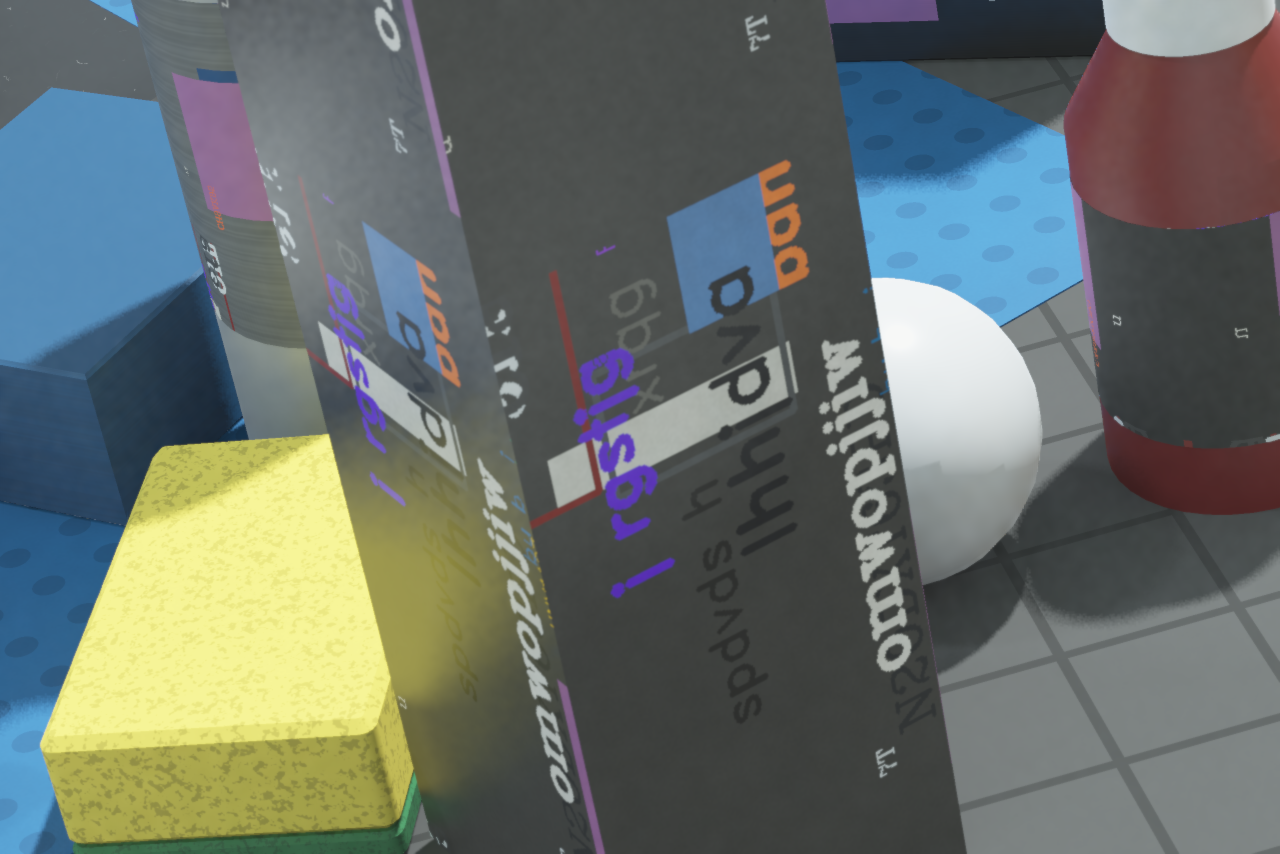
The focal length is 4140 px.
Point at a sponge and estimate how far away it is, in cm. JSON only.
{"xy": [233, 671], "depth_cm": 72.4}
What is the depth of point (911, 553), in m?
0.66
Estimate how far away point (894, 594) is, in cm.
66.2
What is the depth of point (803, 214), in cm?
62.1
